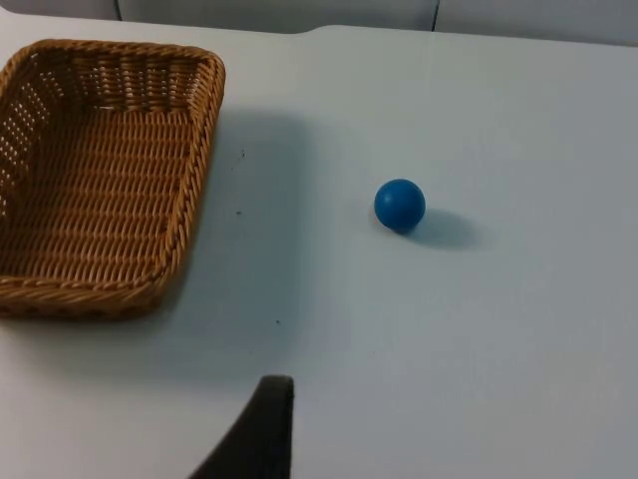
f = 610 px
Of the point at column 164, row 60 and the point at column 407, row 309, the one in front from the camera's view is the point at column 407, row 309.
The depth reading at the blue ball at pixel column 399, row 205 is 0.489m.
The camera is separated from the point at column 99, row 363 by 0.421m.
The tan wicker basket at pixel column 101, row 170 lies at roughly 0.528m from the camera.
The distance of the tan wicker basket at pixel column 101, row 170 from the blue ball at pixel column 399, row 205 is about 0.258m.
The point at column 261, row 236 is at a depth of 0.498m.
